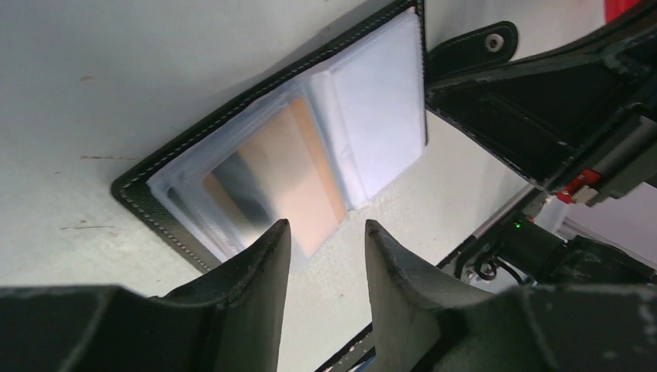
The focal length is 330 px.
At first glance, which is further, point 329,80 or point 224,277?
point 329,80

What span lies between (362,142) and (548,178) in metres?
0.10

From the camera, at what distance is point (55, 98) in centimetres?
9.7

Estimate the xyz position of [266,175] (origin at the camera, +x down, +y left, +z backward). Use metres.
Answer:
(-0.005, 0.028, -0.143)

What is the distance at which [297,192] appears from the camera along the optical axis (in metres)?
0.16

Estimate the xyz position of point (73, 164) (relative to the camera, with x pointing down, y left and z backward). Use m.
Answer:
(-0.007, 0.085, -0.108)

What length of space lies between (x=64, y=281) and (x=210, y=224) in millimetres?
56

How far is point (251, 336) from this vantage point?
75 millimetres

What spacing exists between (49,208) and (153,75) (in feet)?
0.18

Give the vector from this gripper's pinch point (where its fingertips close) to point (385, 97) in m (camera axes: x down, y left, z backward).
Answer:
(-0.063, -0.029, -0.019)

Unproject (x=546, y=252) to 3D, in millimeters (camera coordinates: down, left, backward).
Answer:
(79, -263, -401)

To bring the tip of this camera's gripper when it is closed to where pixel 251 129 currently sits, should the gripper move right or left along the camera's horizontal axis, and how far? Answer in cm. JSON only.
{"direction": "left", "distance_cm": 2.9}

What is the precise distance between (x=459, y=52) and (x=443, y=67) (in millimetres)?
11

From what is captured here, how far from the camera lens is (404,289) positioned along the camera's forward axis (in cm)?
7.4

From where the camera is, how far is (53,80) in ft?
0.31

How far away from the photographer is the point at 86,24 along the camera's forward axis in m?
0.09

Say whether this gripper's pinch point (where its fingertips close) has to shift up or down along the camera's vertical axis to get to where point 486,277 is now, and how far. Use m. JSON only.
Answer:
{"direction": "down", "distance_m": 0.092}

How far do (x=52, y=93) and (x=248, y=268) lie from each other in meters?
0.08

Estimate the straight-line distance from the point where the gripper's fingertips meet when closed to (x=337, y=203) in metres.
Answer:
0.04

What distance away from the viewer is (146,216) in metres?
0.13

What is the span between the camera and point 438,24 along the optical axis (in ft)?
0.59

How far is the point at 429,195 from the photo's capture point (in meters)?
0.28

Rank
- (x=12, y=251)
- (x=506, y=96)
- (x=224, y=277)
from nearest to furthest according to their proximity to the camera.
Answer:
(x=224, y=277) → (x=12, y=251) → (x=506, y=96)

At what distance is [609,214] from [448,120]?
66.6cm

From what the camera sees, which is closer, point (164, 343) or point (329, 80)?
point (164, 343)

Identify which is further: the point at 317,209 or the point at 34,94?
the point at 317,209

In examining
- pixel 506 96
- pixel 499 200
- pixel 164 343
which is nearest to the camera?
pixel 164 343
